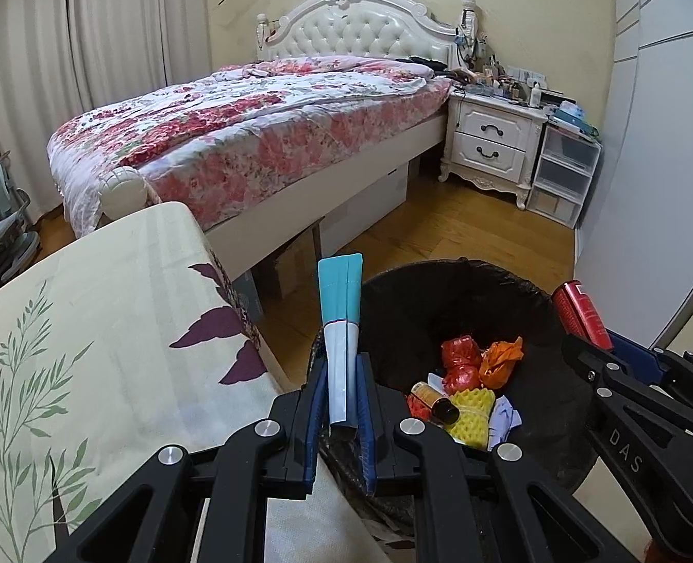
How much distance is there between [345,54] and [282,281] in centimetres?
191.4

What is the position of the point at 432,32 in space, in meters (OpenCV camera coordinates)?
(0.564, -1.618, 1.529)

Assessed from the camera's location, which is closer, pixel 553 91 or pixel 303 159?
pixel 303 159

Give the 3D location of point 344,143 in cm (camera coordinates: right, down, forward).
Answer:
(-0.5, -44.2, 95.2)

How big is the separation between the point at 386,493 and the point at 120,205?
22.56 inches

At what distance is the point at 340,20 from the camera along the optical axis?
175.9 cm

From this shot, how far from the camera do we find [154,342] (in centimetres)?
17.7

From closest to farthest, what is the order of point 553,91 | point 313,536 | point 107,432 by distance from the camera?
point 313,536 → point 107,432 → point 553,91

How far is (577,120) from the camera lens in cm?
114.0

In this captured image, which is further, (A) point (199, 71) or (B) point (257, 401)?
(A) point (199, 71)

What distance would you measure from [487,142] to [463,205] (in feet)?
1.26

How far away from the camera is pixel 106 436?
4.88 inches

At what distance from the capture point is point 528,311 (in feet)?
1.02

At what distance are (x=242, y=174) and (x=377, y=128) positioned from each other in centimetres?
60.7

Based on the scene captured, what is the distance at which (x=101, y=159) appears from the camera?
0.49 m

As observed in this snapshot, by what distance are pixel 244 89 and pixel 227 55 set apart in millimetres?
2394

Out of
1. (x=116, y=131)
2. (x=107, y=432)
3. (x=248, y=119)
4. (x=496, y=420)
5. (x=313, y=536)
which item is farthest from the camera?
(x=116, y=131)

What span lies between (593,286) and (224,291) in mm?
1089

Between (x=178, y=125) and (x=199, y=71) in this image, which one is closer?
(x=178, y=125)

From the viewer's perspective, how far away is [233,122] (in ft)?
2.14

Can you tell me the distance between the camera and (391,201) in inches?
58.41

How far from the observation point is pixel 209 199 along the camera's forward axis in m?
0.64

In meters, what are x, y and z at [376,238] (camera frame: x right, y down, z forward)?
(0.130, -0.188, 1.364)
